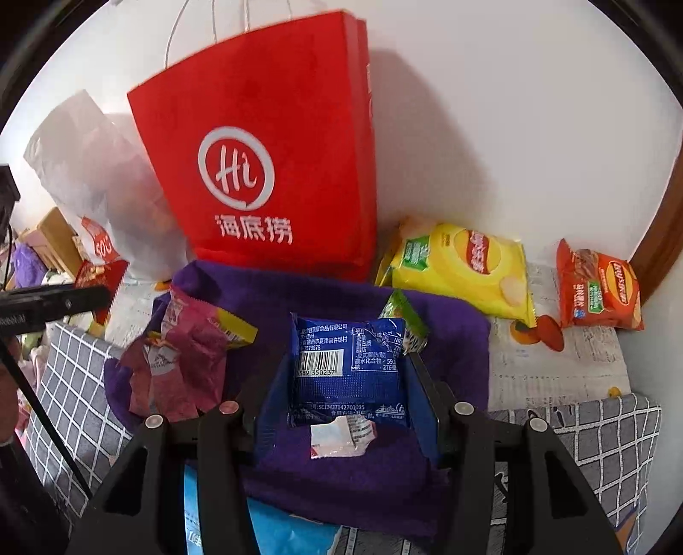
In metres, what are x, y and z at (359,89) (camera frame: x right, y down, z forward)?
(0.009, -0.140, 0.144)

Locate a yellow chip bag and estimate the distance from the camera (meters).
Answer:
[461, 273], 0.257 meters

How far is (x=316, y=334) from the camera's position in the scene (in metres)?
0.12

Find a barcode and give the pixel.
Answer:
(322, 361)

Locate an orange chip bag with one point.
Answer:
(598,290)

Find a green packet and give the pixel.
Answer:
[411, 323]

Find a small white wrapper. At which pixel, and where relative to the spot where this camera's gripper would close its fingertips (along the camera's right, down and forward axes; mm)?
(341, 435), offset (-5, 69, 43)

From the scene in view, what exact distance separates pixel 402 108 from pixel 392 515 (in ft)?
1.16

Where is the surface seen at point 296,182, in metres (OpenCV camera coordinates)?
(-0.040, -0.086, 0.194)

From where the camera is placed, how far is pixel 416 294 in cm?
24.9

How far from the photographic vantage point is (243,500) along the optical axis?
0.05 metres

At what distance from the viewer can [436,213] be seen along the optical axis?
0.31 metres

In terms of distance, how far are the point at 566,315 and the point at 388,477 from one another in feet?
0.91

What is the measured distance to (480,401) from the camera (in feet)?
0.56

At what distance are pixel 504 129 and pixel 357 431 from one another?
1.043 ft

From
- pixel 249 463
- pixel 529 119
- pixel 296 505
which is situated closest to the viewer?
pixel 249 463

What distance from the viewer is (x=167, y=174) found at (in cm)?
21.0

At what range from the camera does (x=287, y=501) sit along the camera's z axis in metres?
0.13

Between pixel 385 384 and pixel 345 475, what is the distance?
0.392ft

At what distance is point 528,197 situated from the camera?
10.01 inches

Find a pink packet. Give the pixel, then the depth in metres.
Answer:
[185, 363], 0.184 metres

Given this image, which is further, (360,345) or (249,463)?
(360,345)

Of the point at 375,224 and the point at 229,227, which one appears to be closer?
the point at 229,227
